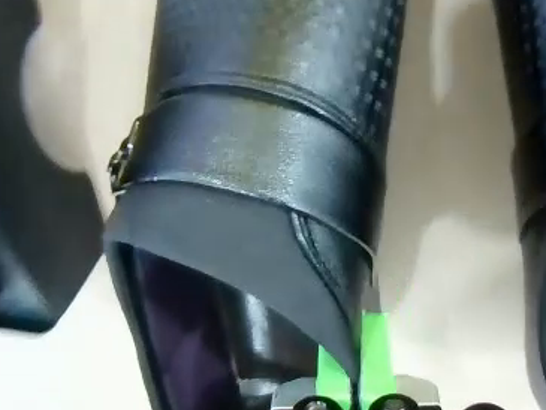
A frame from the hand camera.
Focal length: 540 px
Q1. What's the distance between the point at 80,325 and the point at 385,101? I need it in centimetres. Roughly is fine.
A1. ~26 cm

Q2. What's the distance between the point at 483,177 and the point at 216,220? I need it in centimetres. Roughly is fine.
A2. ~14 cm

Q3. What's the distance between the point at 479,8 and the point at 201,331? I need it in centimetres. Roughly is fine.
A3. ~15 cm

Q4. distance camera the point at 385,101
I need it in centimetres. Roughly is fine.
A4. I'd estimate 14 cm.

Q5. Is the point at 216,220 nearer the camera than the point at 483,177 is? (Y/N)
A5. Y.

